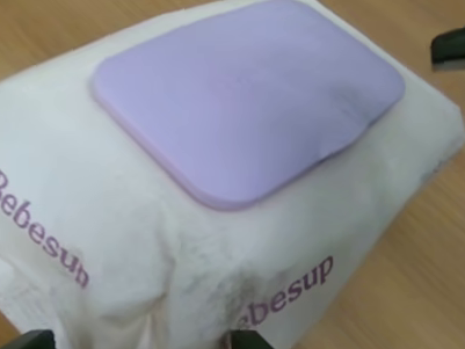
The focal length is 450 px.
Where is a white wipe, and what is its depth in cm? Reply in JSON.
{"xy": [17, 184], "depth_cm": 12.5}
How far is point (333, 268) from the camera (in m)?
0.14
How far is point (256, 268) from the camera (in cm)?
12.1
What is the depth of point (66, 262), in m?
0.12
